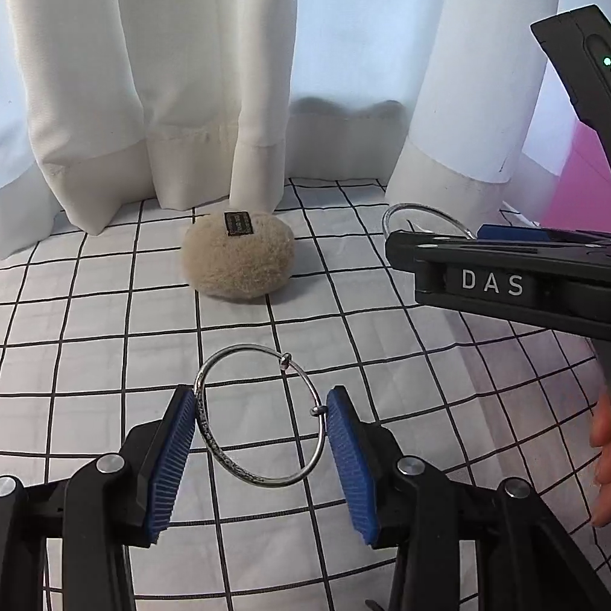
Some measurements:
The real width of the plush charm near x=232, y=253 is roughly 7.3 cm.
